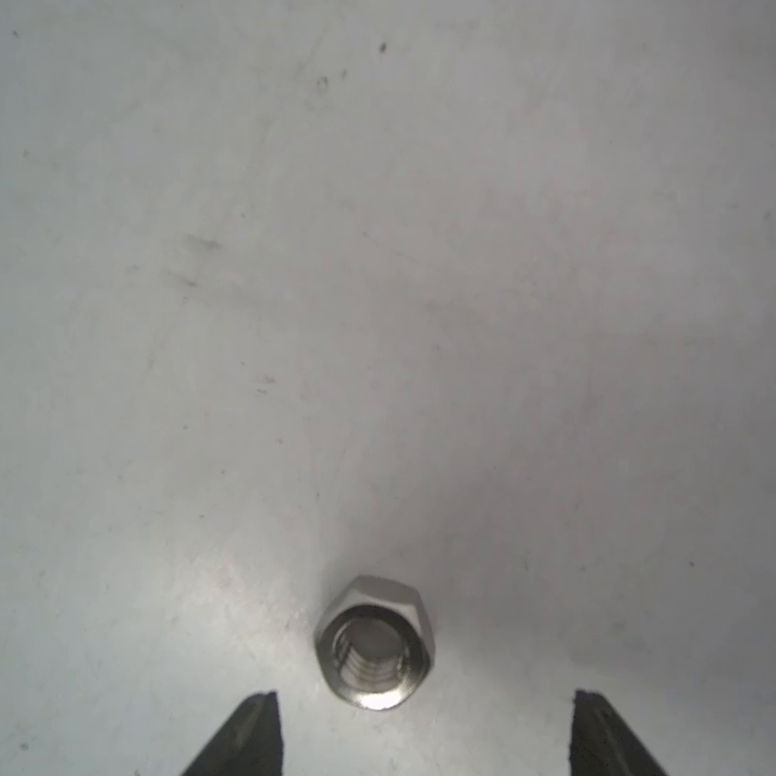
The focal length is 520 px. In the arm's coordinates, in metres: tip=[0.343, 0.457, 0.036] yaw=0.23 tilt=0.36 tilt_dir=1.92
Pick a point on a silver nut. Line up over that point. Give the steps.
Silver nut: at (373, 646)
Going straight down, the gripper lands at: (437, 681)
Error right in the image ≈ -0.013 m
Error up in the image ≈ 0.008 m
Image right, in the arm's axes = (cos(yaw), sin(yaw)) = (cos(0.23), sin(0.23)) = (0.974, 0.228)
Image up, in the arm's axes = (-sin(yaw), cos(yaw)) = (-0.228, 0.974)
Move = error right · image right + error up · image up = -0.013 · (0.974, 0.228) + 0.008 · (-0.228, 0.974) = (-0.014, 0.005) m
Target = tip + move = (0.343, 0.457) + (-0.014, 0.005) = (0.329, 0.462) m
Distance to move = √((-0.014)² + 0.005²) = 0.015 m
Lined up before the move (within 0.02 m)? 0.015 < 0.02, so yes
